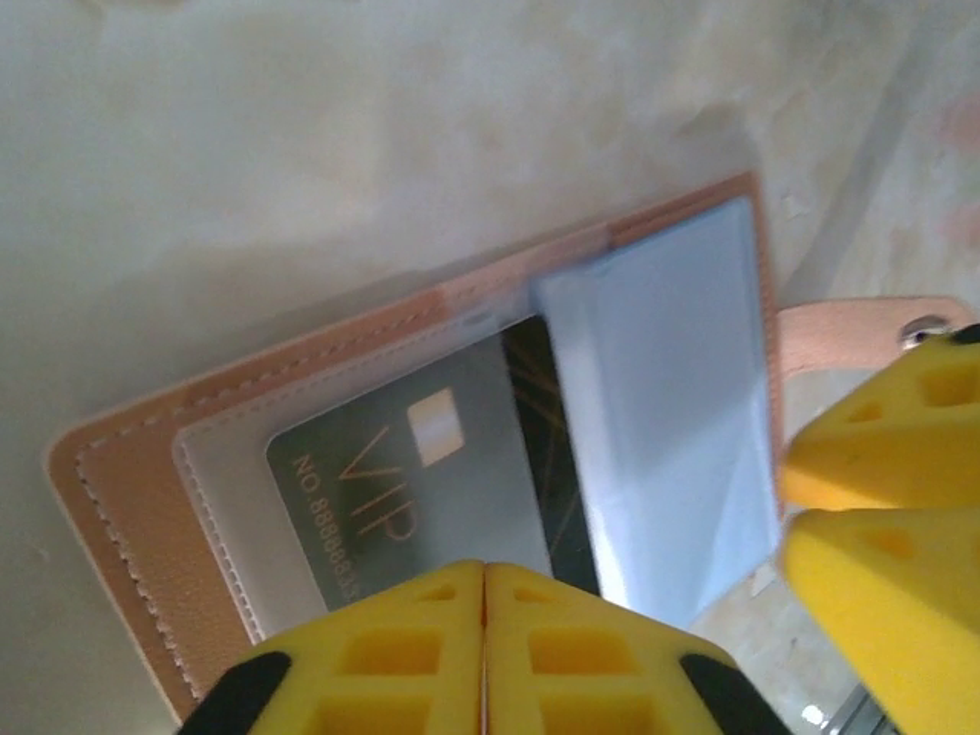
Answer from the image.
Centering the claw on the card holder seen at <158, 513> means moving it 0.043m to the left and 0.021m up.
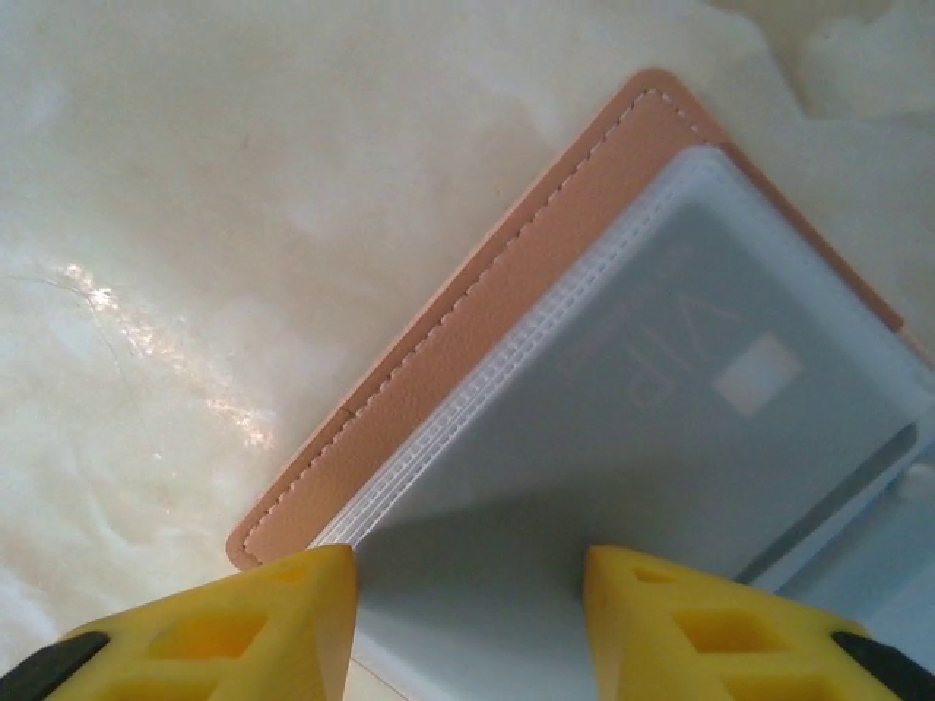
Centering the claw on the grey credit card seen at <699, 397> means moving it 0.034m to the right and 0.030m up.
